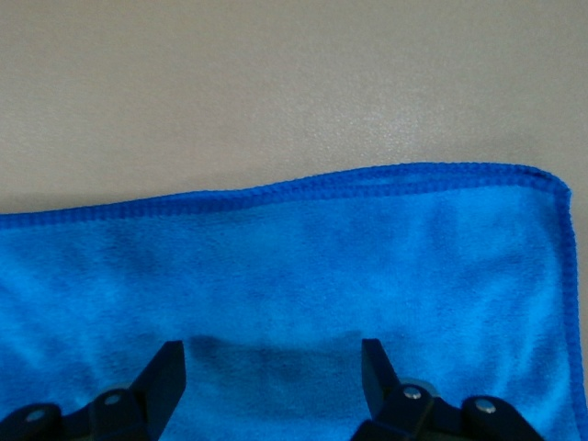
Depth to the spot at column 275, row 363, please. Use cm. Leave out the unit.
15.4
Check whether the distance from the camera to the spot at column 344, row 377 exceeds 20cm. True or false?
false
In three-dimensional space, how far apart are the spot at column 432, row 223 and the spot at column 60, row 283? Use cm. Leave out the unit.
15.9
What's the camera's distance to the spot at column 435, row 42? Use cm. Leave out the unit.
14.4
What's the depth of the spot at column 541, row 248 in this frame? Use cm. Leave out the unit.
15.0
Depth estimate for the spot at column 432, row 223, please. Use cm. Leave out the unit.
14.8
